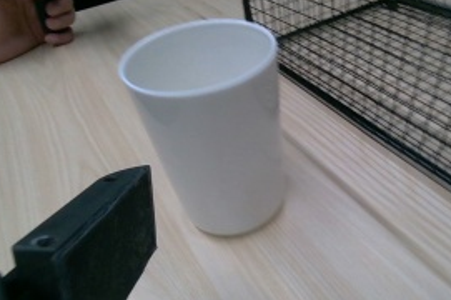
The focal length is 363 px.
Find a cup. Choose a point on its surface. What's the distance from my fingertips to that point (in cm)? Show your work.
Where the fingertips would meet: at (304, 176), depth ≈ 11.2 cm
Cup: at (210, 122), depth ≈ 15.2 cm
Ahead = object depth - fingertip depth = 15.2 - 11.2 = 4.0 cm
Right of the fingertips ≈ -3.6 cm
Down from the fingertips ≈ -2.0 cm
Distance = √(ahead² + right² + down²) = √(4.0² + (-3.6)² + (-2.0)²) = 5.7 cm
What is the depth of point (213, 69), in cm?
20.5
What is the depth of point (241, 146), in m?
0.168
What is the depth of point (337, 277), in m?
0.191
